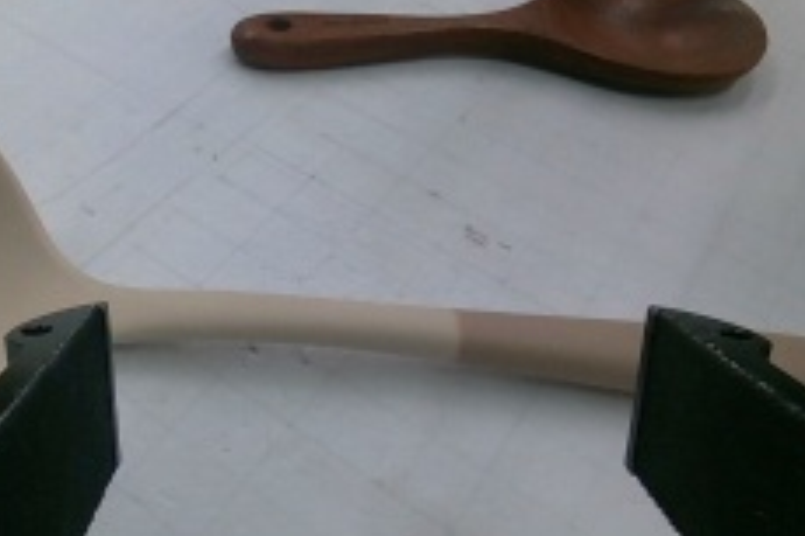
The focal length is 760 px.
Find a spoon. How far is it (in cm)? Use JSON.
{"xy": [638, 26], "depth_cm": 30.5}
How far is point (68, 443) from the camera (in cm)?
8.8
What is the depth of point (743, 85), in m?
0.305
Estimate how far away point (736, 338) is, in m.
0.091
